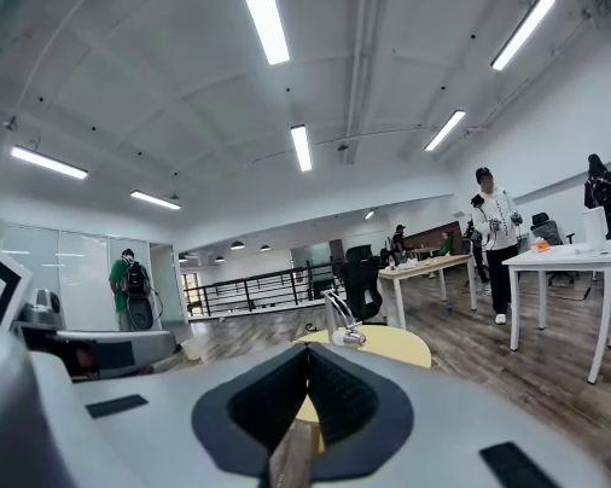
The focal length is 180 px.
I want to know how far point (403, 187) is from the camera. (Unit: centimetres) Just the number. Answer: 430
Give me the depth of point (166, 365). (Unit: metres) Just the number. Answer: 1.95
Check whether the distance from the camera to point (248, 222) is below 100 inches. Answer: Nope
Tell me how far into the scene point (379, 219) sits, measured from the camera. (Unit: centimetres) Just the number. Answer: 550
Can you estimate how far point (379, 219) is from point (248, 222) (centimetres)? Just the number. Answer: 393
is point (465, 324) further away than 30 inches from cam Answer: Yep
